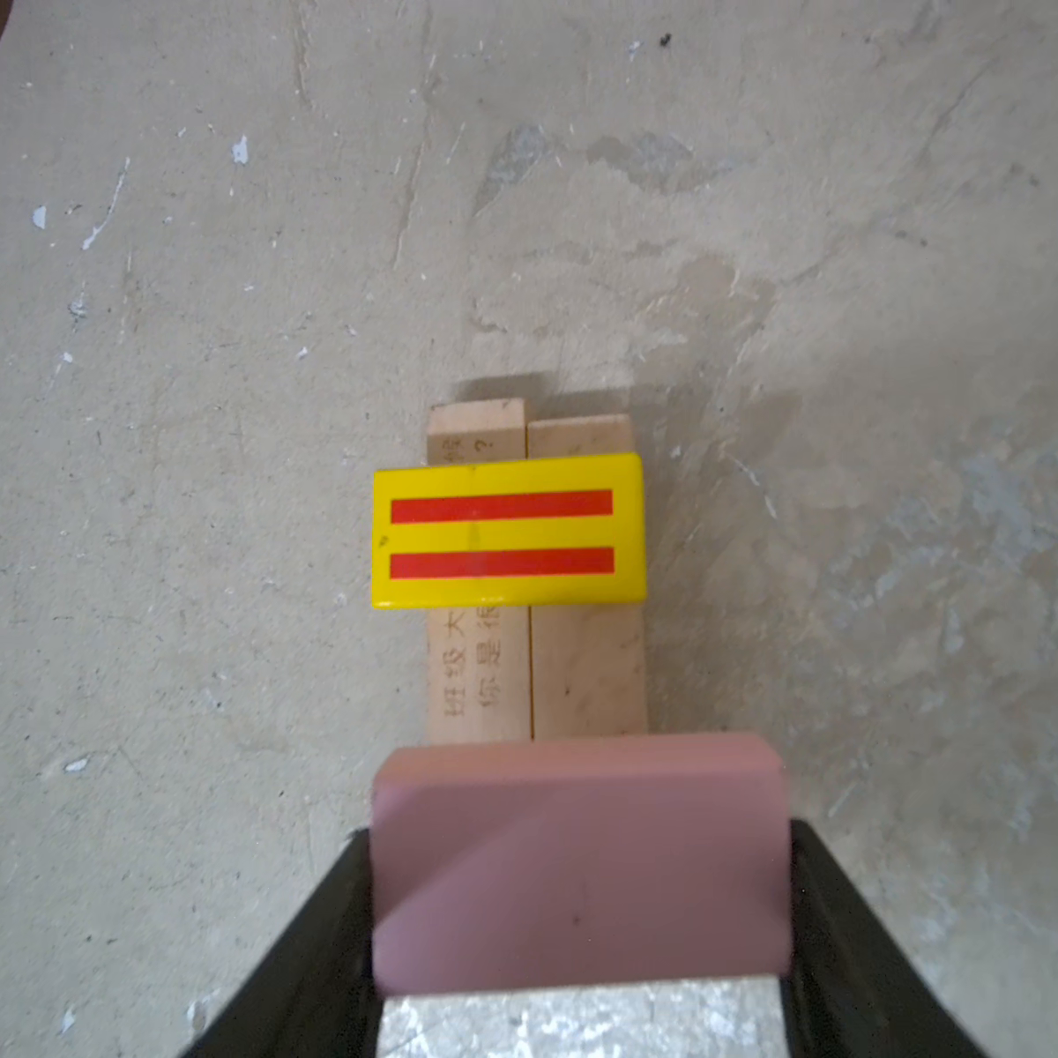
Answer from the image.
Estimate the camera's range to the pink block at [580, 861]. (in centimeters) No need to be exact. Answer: 8
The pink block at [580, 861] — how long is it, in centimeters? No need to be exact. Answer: 6
